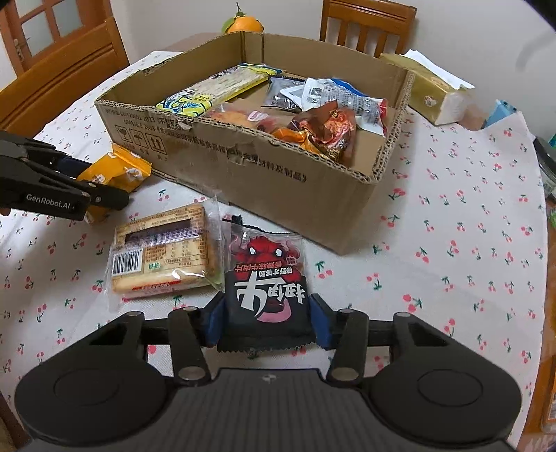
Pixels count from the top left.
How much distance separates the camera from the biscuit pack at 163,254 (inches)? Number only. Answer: 6.3
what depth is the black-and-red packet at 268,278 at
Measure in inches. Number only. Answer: 5.8
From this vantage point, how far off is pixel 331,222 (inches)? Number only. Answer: 6.1
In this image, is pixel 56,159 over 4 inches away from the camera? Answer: Yes.
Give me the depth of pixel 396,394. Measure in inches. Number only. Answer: 1.8
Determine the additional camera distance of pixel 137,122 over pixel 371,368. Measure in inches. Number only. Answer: 1.2
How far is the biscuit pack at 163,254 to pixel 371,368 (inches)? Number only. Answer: 6.0
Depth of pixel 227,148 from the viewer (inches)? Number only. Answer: 5.8
